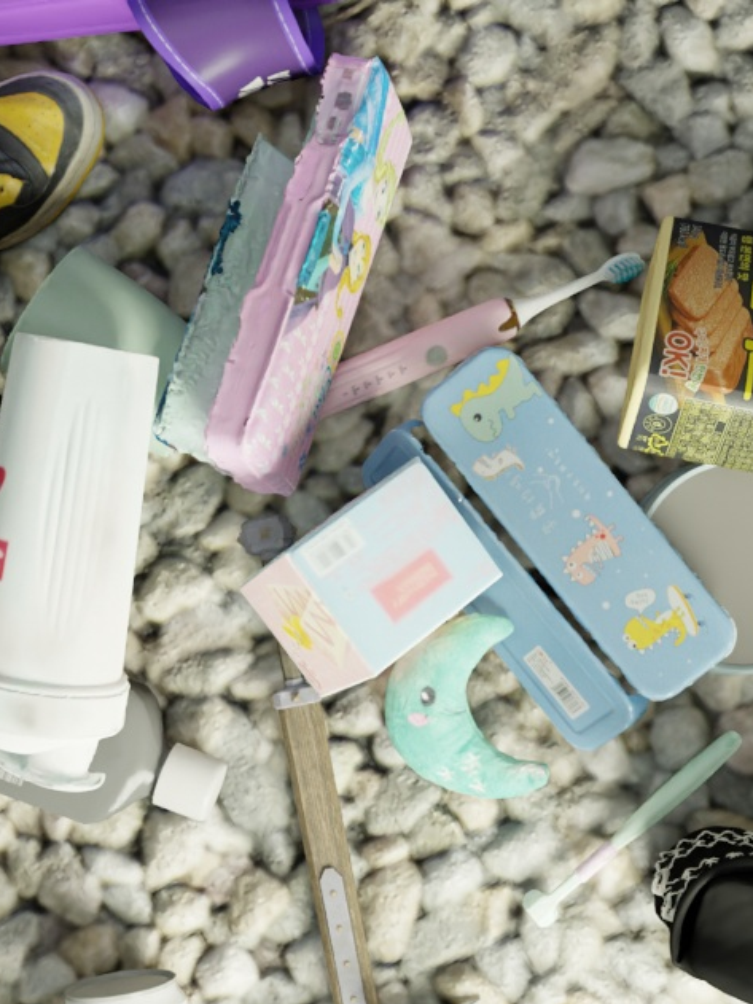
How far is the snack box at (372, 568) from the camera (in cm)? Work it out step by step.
Edges: (284, 652), (464, 517)
True span ≈ 11.9 cm
Span in pixels = √((464 - 284)² + (652 - 517)²) = 225 px
Focal length ≈ 1460 px
Depth = focal length × true span / span in pixels = 1460 × 11.9 / 225 = 77.2 cm
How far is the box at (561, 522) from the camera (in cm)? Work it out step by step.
Edges: (429, 390), (676, 695)
True span ≈ 21.0 cm
Span in pixels = √((676 - 429)² + (695 - 390)²) = 392 px
Depth = focal length × true span / span in pixels = 1460 × 21.0 / 392 = 78.2 cm
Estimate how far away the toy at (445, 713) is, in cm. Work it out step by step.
Edges: (475, 613), (475, 798)
True span ≈ 10.2 cm
Span in pixels = 798 - 613 = 185 px
Depth = focal length × true span / span in pixels = 1460 × 10.2 / 185 = 80.5 cm
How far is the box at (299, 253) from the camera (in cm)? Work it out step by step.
Edges: (371, 58), (226, 474)
True span ≈ 23.7 cm
Span in pixels = √((371 - 226)² + (474 - 58)²) = 441 px
Depth = focal length × true span / span in pixels = 1460 × 23.7 / 441 = 78.5 cm
